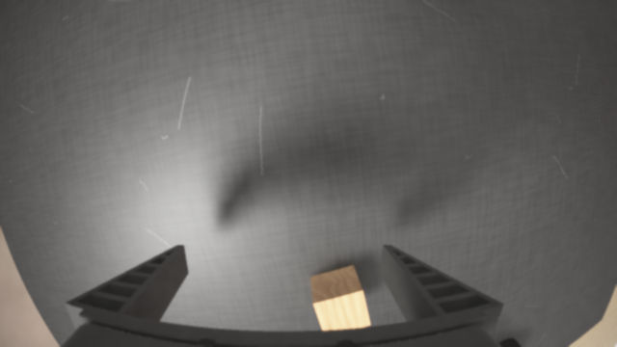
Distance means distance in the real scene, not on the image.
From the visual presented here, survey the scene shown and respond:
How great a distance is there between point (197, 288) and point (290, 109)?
0.407 ft

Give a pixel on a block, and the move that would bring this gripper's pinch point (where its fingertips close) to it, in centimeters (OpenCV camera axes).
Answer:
(339, 300), offset (2.8, 2.4, 0.8)

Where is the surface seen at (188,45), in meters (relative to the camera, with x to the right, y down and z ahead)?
(-0.064, -0.068, 0.130)

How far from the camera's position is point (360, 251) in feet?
0.518

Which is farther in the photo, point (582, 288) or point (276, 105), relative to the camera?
point (582, 288)

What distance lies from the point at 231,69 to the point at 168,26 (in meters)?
0.047

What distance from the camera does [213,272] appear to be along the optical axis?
0.157 m

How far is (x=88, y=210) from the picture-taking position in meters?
0.145

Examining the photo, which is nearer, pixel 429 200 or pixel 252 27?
pixel 252 27

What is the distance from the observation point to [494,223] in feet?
0.526

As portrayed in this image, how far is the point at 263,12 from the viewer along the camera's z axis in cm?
12.8

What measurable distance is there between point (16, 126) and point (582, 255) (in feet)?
1.690

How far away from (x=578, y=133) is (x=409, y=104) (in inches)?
6.50

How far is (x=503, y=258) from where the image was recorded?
16.7 centimetres

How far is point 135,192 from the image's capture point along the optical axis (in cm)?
14.4

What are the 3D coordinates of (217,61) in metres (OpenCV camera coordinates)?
(-0.047, -0.058, 0.132)

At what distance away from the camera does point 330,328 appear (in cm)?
13.8
